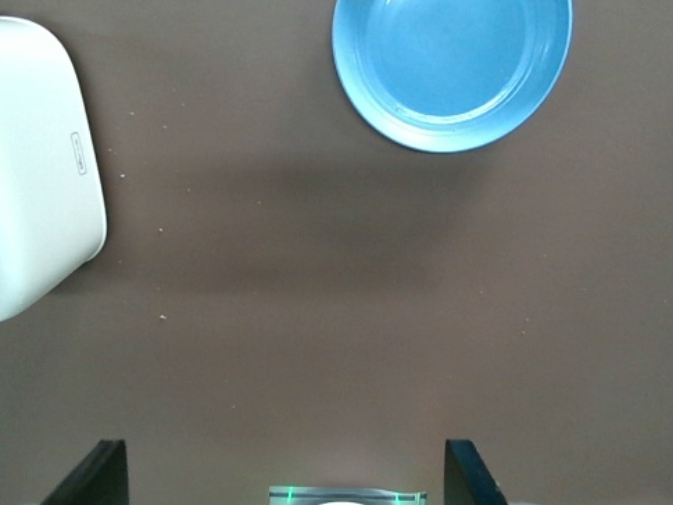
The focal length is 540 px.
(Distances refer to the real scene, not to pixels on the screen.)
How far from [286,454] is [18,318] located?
345 mm

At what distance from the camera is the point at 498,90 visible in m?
0.479

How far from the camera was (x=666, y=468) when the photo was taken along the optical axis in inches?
25.47

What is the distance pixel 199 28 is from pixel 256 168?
135 mm

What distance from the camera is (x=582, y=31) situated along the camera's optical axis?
469 millimetres

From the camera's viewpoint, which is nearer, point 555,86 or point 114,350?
point 555,86

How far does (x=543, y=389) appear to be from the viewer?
61.0 centimetres

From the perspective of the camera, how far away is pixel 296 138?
50.8 centimetres

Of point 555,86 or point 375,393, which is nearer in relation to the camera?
point 555,86

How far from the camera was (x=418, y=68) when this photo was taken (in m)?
0.477

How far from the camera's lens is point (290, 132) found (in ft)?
1.659

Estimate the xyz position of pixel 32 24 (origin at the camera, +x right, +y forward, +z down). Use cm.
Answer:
(-26.3, 45.2, -19.7)

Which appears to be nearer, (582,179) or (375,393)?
(582,179)

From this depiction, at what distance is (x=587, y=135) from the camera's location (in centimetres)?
50.4

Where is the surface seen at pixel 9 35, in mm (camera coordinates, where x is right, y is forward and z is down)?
(-253, 404, -168)

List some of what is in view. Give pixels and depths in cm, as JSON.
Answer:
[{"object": "toaster", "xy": [6, 143], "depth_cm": 37.2}]

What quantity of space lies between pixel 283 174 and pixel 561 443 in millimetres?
450

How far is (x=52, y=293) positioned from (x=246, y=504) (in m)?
0.356
